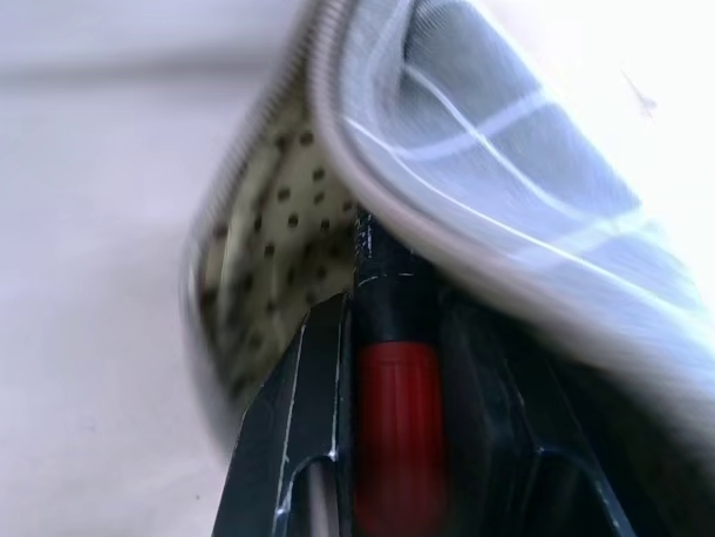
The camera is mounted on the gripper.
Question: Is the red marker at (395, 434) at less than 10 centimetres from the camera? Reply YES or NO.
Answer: YES.

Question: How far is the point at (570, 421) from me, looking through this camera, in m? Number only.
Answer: 0.058

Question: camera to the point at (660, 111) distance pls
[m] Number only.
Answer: 0.240

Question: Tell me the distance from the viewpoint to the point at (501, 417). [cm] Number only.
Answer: 6.1

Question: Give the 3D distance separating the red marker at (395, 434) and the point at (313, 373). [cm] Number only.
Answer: 1.7

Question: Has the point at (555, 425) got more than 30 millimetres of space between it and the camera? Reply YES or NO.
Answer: YES.

